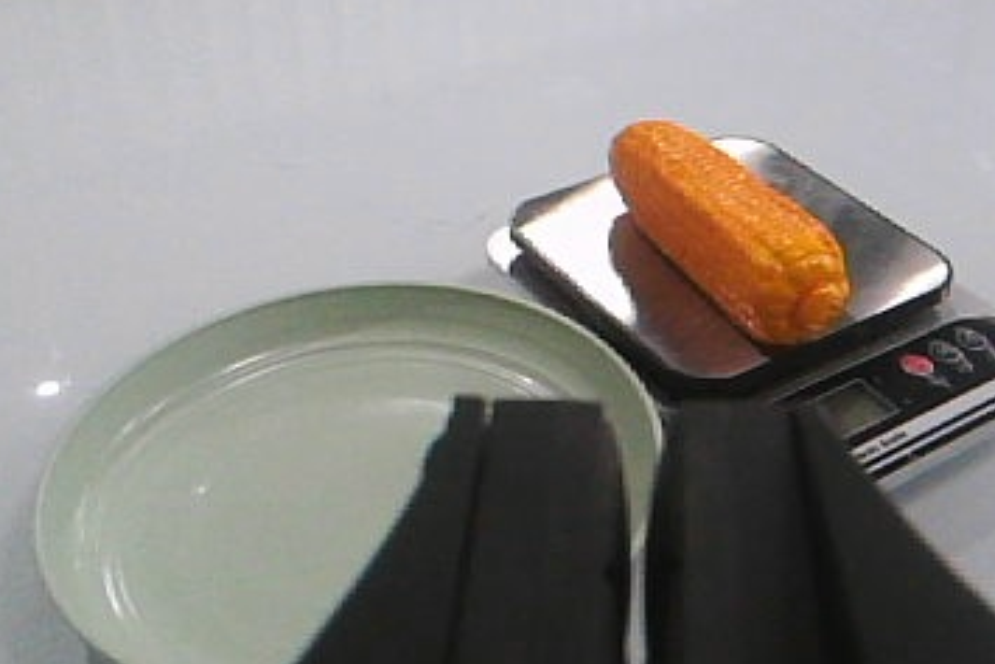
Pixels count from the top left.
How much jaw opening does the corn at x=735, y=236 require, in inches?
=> 1.8 in
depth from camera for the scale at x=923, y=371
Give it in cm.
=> 50.1 cm
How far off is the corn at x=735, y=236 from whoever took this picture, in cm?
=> 48.6 cm
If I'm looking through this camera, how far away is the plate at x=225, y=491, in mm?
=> 457 mm
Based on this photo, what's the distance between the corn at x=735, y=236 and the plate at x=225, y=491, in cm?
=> 19.2 cm
